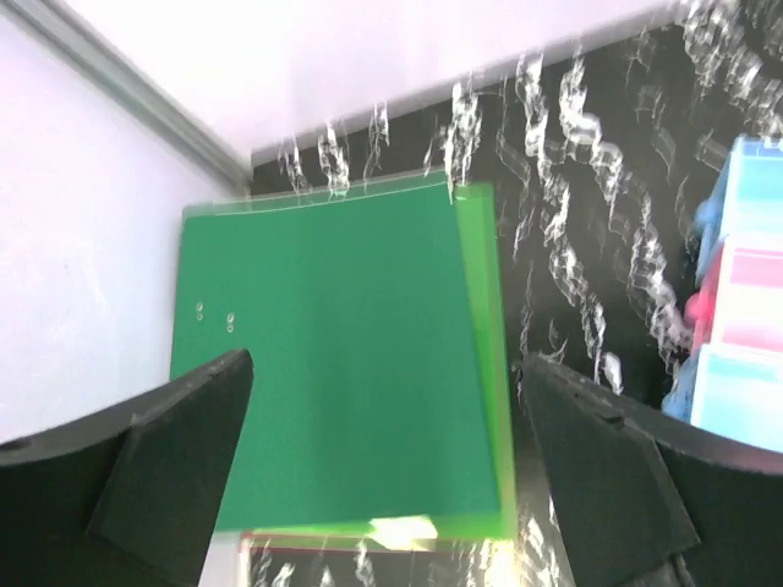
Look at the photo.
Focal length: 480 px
> What direction, left or right, puts the gripper in line with the green binder seen at (340, 292)?
left
> How far must the end effector move forward until its tips are level with the green binder seen at (340, 292) in centimeters?
21.0 centimeters
